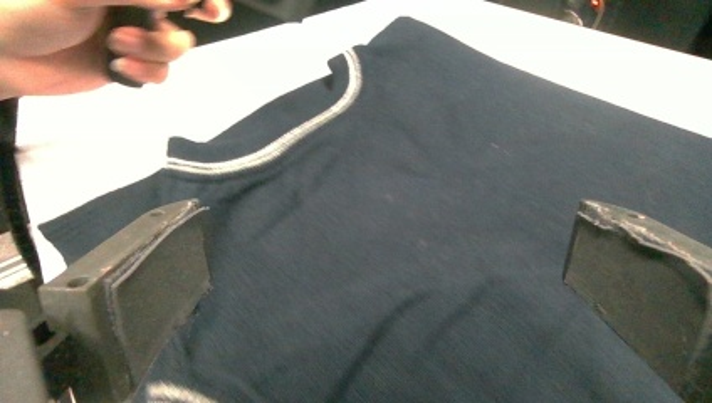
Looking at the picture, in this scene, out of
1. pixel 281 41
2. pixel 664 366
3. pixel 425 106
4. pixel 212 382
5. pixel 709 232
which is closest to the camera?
pixel 664 366

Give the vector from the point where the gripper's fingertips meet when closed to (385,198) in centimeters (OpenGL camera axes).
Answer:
(0.8, 0.8, -9.3)

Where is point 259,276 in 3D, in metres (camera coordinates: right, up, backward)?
(-0.044, -0.035, -0.168)

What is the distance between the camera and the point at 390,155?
0.23 meters

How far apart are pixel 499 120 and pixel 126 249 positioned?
25.2 centimetres

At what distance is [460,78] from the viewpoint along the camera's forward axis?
0.31 meters

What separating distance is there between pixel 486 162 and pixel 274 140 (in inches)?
5.32

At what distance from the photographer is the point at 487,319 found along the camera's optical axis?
0.491 feet

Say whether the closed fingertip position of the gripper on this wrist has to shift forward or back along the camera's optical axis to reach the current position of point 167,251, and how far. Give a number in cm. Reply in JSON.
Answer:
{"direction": "back", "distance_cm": 3.7}

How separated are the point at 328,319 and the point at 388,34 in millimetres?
277

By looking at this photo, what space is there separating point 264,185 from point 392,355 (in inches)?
4.76

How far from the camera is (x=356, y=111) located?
26.8 cm

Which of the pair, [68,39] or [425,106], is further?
[425,106]

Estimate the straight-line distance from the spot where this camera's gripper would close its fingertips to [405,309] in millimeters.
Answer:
57

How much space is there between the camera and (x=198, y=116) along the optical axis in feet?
0.92

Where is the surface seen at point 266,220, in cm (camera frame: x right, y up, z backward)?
(-4.7, -1.0, -19.3)

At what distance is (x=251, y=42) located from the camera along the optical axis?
38.2 centimetres

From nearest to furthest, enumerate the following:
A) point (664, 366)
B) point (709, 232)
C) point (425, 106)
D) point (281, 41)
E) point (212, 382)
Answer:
point (664, 366) < point (212, 382) < point (709, 232) < point (425, 106) < point (281, 41)

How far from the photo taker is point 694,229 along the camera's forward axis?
18.6 centimetres

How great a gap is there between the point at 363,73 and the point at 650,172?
0.21 metres

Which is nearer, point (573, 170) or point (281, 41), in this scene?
point (573, 170)

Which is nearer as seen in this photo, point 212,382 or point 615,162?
point 212,382

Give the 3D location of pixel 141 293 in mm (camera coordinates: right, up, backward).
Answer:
(-39, -17, -67)

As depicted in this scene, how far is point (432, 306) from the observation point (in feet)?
0.50

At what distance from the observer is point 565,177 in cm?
21.7

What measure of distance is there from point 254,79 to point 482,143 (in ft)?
0.66

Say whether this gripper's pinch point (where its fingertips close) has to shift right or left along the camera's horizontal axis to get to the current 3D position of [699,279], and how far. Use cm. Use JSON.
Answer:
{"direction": "right", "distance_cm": 4.8}
